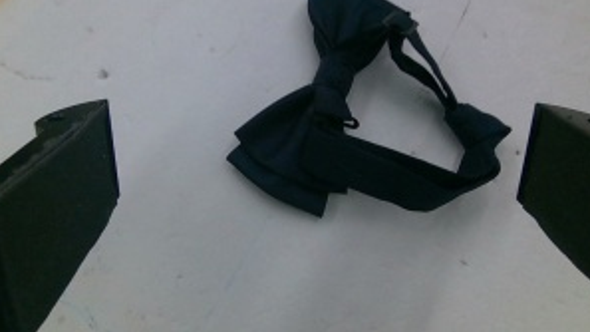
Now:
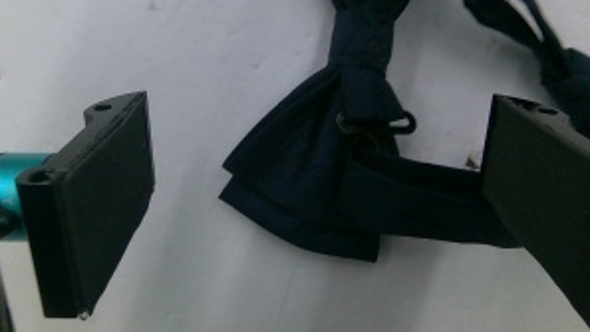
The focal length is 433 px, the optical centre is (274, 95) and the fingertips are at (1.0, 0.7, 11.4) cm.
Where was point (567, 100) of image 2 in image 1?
[455, 125]
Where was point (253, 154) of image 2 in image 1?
[253, 130]
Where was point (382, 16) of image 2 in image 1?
[345, 61]
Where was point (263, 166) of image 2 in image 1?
[259, 139]
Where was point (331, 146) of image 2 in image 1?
[304, 130]
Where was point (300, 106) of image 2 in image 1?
[287, 105]
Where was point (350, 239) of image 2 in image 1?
[309, 195]
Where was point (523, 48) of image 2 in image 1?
[434, 97]
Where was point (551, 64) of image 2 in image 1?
[448, 106]
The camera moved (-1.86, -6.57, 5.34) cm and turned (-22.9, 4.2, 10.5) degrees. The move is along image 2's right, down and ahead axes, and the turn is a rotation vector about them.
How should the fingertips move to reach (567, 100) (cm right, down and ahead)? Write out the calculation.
Same point in image 1: (455, 125)
Lens distortion: small
Without the rotation = (455, 125) rotated by (22.9, -4.2, -10.5) degrees = (416, -84)
Shift in y = -84 - 100 = -184 px
Pixels from centre = -84 - 95 = -179 px
Depth = (focal length * move down - pixels from centre * move ahead) / shift = (433 * (-6.57) - (-179) * 5.34) / (-184) = (-2844.81 - (-955.86)) / (-184) = -1888.95 / (-184) = 10.3 cm
Right of the camera = (x - centre x) * depth / focal length = (567 - 274) * 10.3 / 433 = 7.0 cm
Down from the camera = (y - centre y) * depth / focal length = (100 - 95) * 10.3 / 433 = 0.1 cm
Offset = (right, down, depth) - fingertips = (7.0, 0.1, 10.3) - (1.0, 0.7, 11.4) = (6.0, -0.6, -1.1) cm
Between the fingers? no
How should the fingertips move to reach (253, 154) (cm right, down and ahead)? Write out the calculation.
Same point in image 1: (253, 130)
Lens distortion: small
Without the rotation = (253, 130) rotated by (22.9, -4.2, -10.5) degrees = (210, -41)
Shift in y = -41 - 154 = -195 px
Pixels from centre = -41 - 95 = -136 px
Depth = (focal length * move down - pixels from centre * move ahead) / shift = (433 * (-6.57) - (-136) * 5.34) / (-195) = (-2844.81 - (-726.24)) / (-195) = -2118.57 / (-195) = 10.9 cm
Right of the camera = (x - centre x) * depth / focal length = (253 - 274) * 10.9 / 433 = -0.5 cm
Down from the camera = (y - centre y) * depth / focal length = (154 - 95) * 10.9 / 433 = 1.5 cm
Offset = (right, down, depth) - fingertips = (-0.5, 1.5, 10.9) - (1.0, 0.7, 11.4) = (-1.5, 0.8, -0.5) cm
Between the fingers? yes
